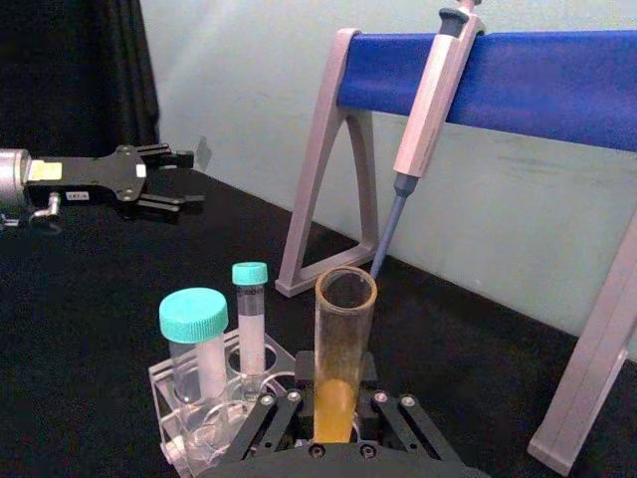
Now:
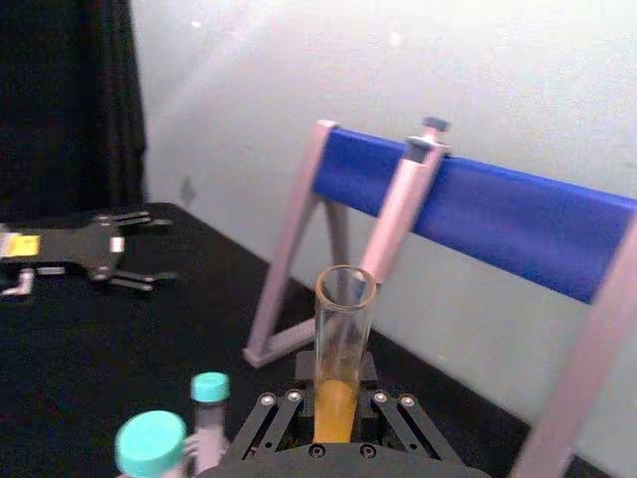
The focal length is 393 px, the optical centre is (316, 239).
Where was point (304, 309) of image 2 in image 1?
[332, 246]
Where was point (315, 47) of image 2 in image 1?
out of view
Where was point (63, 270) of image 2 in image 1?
[87, 196]
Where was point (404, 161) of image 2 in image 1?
[437, 38]
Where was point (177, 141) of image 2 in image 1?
[190, 102]
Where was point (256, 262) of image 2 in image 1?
[277, 211]
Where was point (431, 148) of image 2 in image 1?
[466, 19]
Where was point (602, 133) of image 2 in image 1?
out of view
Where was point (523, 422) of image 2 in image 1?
[570, 335]
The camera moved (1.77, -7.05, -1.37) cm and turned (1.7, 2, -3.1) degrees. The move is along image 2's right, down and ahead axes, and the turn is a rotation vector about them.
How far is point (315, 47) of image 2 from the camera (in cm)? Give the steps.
Same point in image 1: out of view, so can't triangulate
Depth by eye ≈ 51.4 cm
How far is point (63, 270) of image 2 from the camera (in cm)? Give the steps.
Same point in image 1: (87, 196)
Lens distortion: small
Corrected for the turn = (87, 196) rotated by (-1.7, -2, 3.1) degrees = (71, 194)
Parallax in y = 194 - 270 = -76 px
Pixels from centre = 194 - 239 = -45 px
Depth = (focal length · move down - pixels from centre · move ahead) / parallax = (393 · (-7.05) - (-45) · (-1.37)) / (-76) = (-2770.65 - 61.65) / (-76) = -2832.3 / (-76) = 37.3 cm
